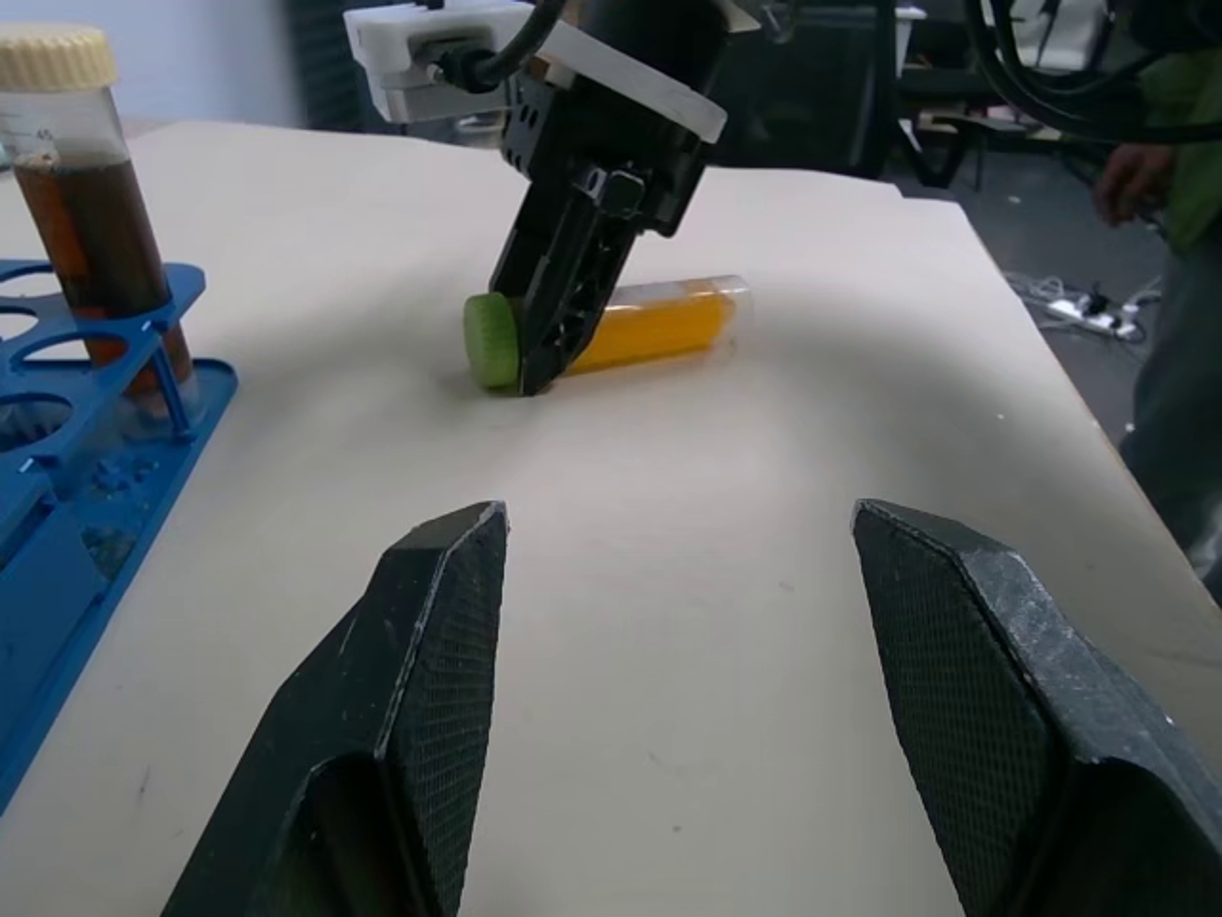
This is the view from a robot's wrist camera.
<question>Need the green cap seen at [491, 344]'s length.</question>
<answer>about 35 mm</answer>
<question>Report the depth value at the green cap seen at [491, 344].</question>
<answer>about 260 mm</answer>
